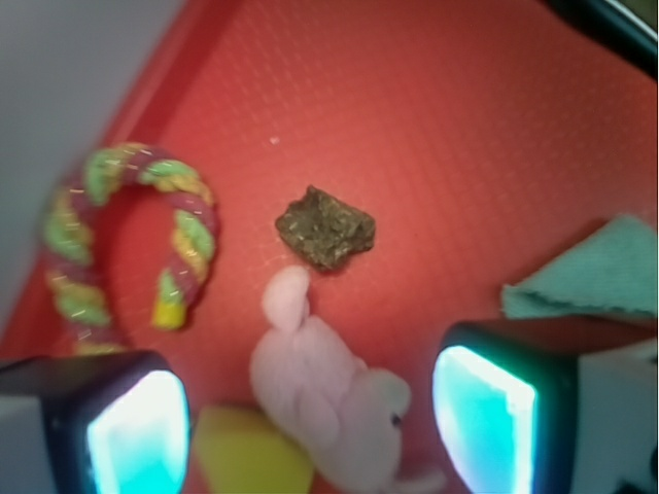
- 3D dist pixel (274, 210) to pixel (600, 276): 14.3 centimeters
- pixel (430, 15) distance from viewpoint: 17.0 centimeters
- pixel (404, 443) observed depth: 14.1 centimeters
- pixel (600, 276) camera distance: 13.3 centimeters
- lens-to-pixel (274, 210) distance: 15.8 centimeters
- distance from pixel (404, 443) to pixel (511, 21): 21.7 centimeters
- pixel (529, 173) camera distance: 15.5 centimeters
